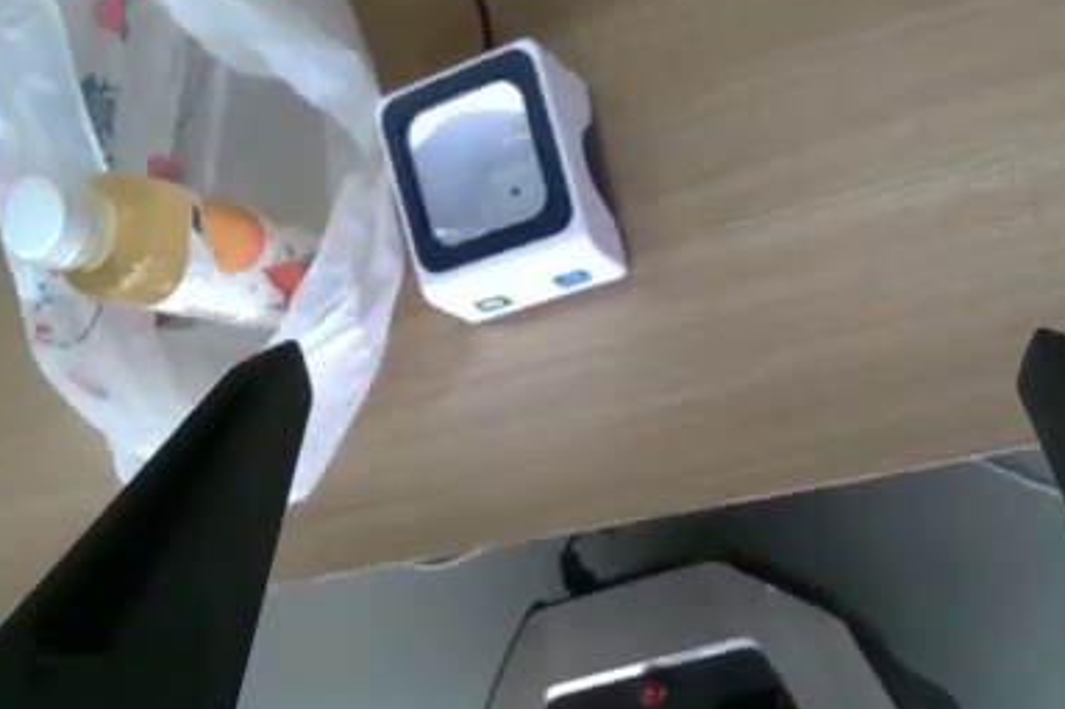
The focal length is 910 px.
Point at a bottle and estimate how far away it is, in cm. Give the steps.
Location: (176, 251)
Opposite edges: (137, 303), (168, 182)
Size in pixels = sqrt((168 - 137)^2 + (303 - 182)^2) = 125 px
Physical size: about 5.9 cm
Depth = focal length * physical size / size in pixels = 910 * 5.9 / 125 = 43.0 cm
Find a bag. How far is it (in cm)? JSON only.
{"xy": [157, 45], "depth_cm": 54.8}
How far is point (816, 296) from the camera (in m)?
0.438
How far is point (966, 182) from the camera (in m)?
0.417
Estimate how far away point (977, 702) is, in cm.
104.2
